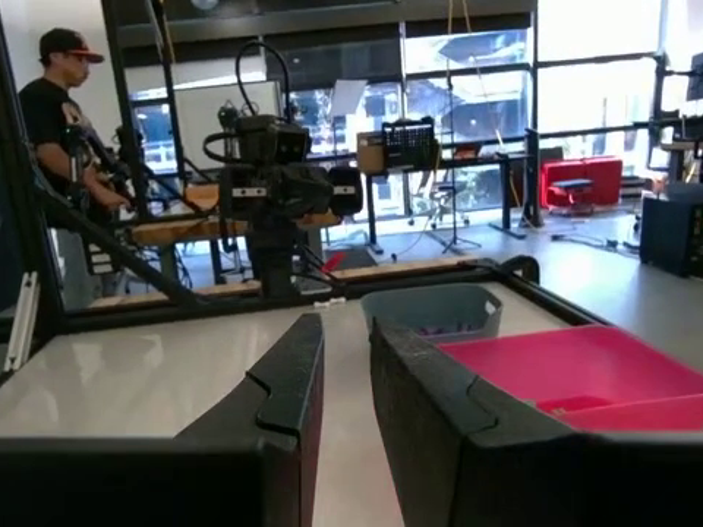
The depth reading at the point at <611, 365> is 0.4 meters.
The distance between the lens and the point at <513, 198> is 4.7 meters.
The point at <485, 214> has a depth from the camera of 4.7 meters.
